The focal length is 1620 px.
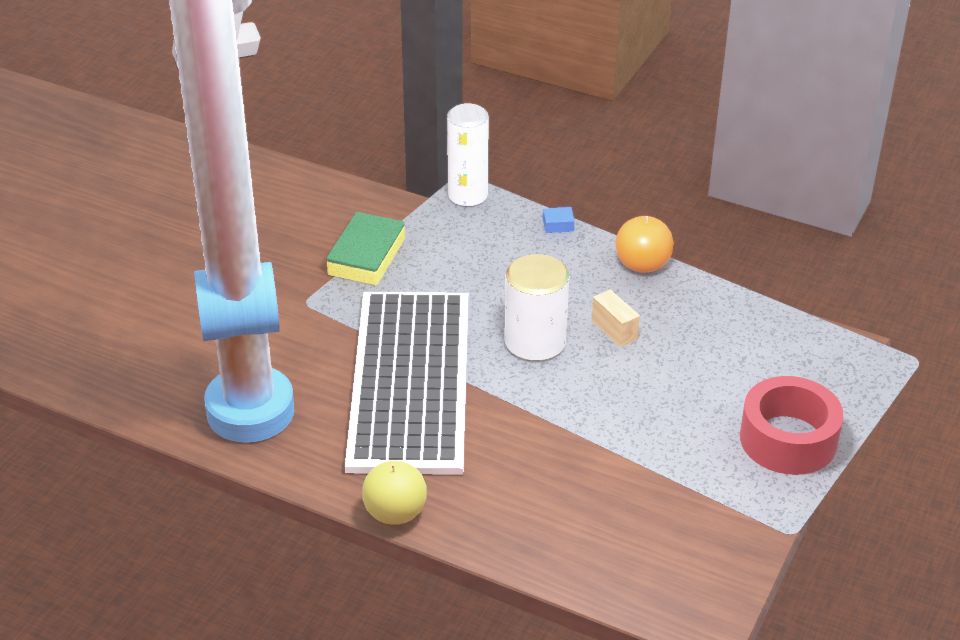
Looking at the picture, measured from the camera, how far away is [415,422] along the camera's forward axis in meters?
1.825

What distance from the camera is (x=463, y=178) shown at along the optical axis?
2.126 metres

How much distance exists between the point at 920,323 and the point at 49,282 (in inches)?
70.32

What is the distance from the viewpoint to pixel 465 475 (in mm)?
1786

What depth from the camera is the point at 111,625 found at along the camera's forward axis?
257.8 cm

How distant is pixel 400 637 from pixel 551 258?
0.902 meters

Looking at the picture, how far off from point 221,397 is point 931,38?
8.738 ft

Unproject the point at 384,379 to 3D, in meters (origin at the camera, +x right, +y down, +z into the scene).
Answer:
(-0.111, 0.069, 1.878)

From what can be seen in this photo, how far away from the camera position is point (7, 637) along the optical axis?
8.396 feet

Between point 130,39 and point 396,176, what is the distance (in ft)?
2.879

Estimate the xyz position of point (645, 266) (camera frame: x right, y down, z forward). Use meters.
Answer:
(0.207, -0.067, 2.024)

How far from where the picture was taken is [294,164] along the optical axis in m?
2.234

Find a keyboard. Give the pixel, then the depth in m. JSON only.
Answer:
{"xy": [410, 382], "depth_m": 1.878}

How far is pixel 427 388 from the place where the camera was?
1868 millimetres

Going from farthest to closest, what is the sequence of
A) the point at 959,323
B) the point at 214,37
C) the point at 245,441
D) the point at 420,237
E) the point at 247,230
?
1. the point at 959,323
2. the point at 420,237
3. the point at 245,441
4. the point at 247,230
5. the point at 214,37

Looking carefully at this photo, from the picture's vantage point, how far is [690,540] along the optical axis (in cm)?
171.5

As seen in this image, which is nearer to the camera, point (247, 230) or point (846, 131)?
point (247, 230)

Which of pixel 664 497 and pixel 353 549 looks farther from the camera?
pixel 353 549
